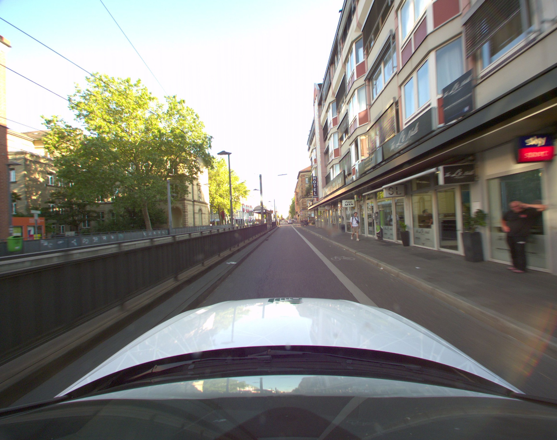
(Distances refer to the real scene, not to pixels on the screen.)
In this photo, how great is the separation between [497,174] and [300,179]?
66107 millimetres

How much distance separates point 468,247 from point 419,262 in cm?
128

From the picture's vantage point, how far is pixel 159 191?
24.8 m

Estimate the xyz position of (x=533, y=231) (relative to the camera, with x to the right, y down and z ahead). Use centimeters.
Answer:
(563, 27, 468)

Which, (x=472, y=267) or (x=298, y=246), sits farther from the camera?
(x=298, y=246)

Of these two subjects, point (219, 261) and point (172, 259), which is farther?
point (219, 261)

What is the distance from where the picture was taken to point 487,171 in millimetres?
5540

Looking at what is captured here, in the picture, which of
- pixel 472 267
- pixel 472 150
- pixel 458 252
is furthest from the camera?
pixel 458 252

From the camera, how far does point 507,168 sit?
5.03 metres

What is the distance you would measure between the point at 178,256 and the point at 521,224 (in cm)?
766

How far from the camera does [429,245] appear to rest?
7989 mm

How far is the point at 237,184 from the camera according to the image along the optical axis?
5868 cm

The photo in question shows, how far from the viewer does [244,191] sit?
196ft

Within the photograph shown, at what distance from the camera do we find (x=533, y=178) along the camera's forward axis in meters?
4.55

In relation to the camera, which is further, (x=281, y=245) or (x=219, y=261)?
(x=281, y=245)

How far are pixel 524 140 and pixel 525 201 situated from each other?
147 centimetres

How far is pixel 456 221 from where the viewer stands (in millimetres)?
6543

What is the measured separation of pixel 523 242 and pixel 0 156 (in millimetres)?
30577

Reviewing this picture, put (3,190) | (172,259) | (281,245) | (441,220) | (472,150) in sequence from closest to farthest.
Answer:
(172,259) < (472,150) < (441,220) < (281,245) < (3,190)

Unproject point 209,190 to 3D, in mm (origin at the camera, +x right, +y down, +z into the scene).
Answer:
(-19222, -7218, 54687)

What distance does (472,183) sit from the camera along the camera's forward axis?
5.92m

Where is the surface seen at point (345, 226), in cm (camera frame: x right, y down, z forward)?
(573, 71, 1907)

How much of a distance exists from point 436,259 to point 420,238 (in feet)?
7.63
